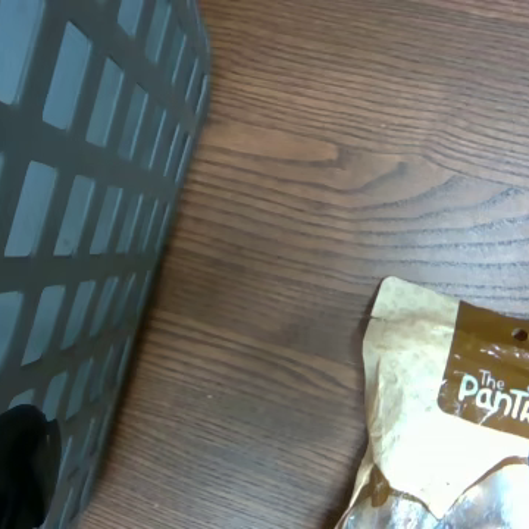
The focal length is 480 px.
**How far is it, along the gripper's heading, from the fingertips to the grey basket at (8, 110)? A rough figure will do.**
About 5 cm.

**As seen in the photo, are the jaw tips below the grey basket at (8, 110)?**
Yes.

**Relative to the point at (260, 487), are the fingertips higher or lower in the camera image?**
Higher.

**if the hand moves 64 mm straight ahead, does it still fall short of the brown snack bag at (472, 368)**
Yes.

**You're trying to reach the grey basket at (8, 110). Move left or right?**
Left.

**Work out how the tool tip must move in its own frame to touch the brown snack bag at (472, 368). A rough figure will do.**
Right: 10 cm / down: 8 cm / forward: 12 cm.

